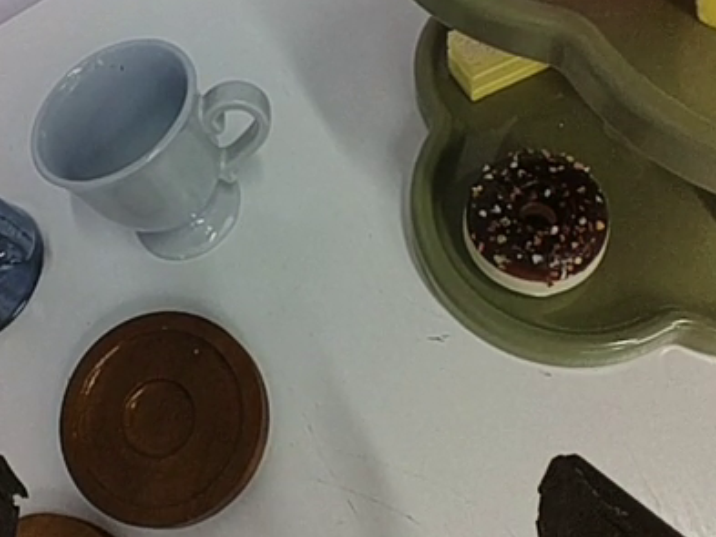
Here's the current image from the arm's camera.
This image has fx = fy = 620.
1. Between saying the pale blue cup is on the photo's right and saying it is on the photo's left, which is the mistake, the first or the second?
The first.
2. To slide the brown coaster at (163, 417) to the nearest side edge of the photo, which way should it move, left or right?
Left.
